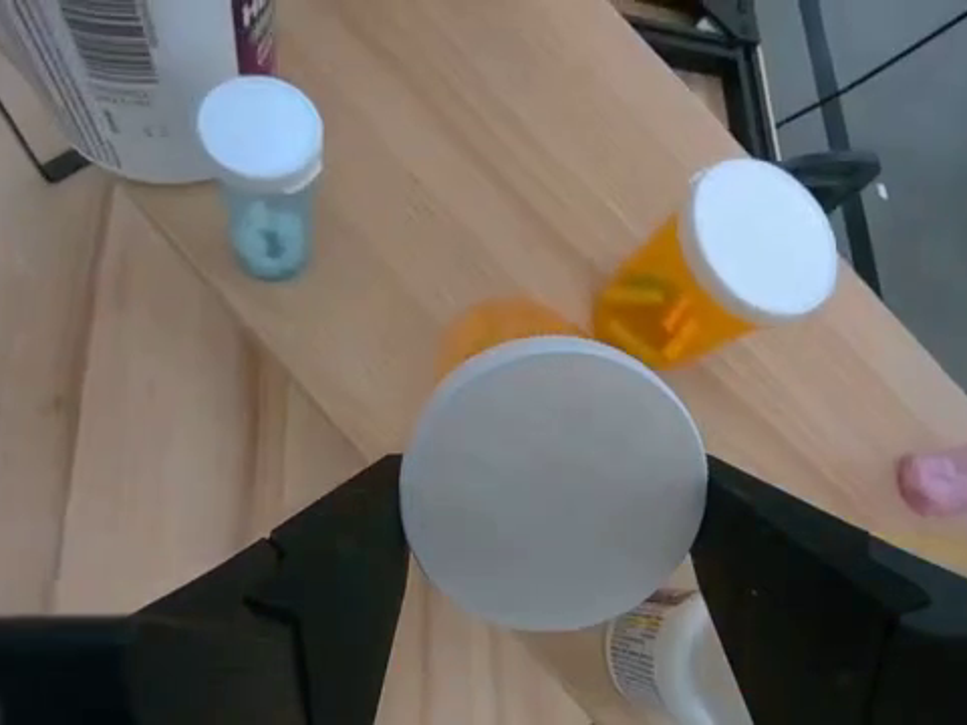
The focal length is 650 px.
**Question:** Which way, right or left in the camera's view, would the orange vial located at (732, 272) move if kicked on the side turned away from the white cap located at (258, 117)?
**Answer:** Left.

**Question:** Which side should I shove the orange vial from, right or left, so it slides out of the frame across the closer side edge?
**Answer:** Left.

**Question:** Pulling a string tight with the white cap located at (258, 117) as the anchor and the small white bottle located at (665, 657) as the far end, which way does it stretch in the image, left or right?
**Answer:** Right.

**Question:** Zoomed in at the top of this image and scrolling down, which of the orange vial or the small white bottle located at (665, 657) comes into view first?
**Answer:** The orange vial.

